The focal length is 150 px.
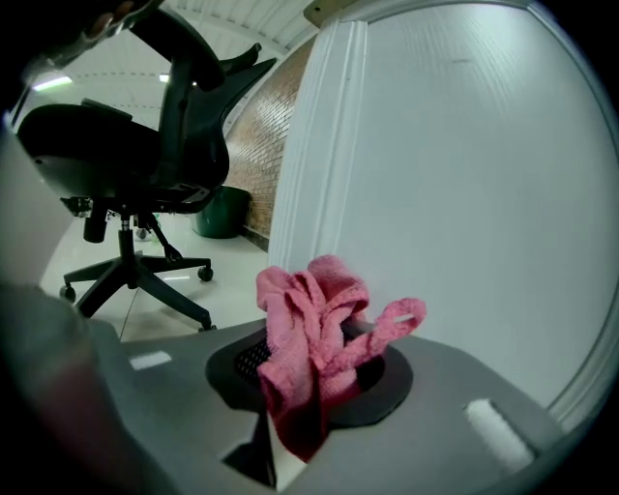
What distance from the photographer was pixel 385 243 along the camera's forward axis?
0.084 m

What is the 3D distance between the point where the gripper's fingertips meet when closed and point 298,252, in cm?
5.6

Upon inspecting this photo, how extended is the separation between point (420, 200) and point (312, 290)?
8.5 cm

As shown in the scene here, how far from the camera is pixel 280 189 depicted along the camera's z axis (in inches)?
6.39

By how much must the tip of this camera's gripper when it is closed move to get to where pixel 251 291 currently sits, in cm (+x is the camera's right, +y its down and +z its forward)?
(-25.1, 15.4, 48.9)

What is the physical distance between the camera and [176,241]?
97.0cm

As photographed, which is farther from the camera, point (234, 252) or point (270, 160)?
point (270, 160)

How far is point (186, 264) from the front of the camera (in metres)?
0.469

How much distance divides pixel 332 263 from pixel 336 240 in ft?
0.066

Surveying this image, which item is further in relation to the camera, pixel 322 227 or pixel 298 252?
pixel 298 252

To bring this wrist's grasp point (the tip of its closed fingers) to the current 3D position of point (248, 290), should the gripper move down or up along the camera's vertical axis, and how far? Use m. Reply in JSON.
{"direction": "down", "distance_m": 0.150}

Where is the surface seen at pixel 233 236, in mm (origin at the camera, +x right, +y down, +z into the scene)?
(-851, -85, 1492)

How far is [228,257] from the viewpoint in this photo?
91.7cm

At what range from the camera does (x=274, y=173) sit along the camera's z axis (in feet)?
3.826

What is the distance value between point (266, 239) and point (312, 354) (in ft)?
3.937

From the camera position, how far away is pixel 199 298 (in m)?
0.454

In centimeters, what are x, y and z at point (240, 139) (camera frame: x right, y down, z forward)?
(-117.9, -174.1, 198.9)

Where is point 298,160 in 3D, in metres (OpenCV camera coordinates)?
(-0.013, -0.087, 0.140)

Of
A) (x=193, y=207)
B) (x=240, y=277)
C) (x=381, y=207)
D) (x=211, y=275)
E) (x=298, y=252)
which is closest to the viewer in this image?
(x=381, y=207)

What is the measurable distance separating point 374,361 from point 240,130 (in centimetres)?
313.9

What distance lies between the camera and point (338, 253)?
110 mm

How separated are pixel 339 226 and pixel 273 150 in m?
1.416

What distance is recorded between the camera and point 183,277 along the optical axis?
0.538 m

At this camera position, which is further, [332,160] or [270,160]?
[270,160]

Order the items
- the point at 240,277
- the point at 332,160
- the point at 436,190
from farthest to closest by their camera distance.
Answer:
the point at 240,277 → the point at 332,160 → the point at 436,190

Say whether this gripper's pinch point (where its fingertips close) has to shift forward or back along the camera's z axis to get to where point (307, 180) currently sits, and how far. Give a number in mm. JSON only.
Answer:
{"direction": "forward", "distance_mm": 24}

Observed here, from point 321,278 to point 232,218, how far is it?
1557 millimetres
